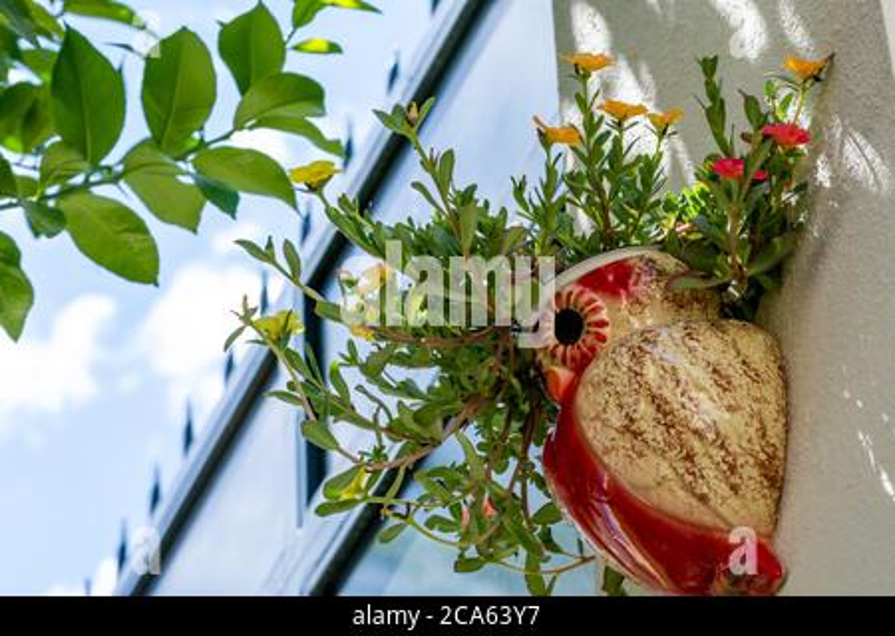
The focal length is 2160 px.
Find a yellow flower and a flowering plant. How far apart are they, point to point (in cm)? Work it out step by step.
Yellow flower: pixel (589, 62), depth ≈ 143.2 cm
Flowering plant: pixel (492, 352), depth ≈ 143.8 cm
Offset across the image ≈ 20.3 cm
Depth offset = 143.8 - 143.2 = 0.6 cm
Straight-line distance = √(offset across the image² + depth offset²) = √(20.3² + 0.6²) = 20.3 cm
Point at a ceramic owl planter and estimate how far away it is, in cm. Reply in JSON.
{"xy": [663, 426], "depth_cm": 132.0}
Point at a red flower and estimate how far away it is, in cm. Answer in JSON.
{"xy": [734, 169], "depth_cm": 132.3}
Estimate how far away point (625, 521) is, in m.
1.325
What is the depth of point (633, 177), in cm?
146.1
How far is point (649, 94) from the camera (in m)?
1.658
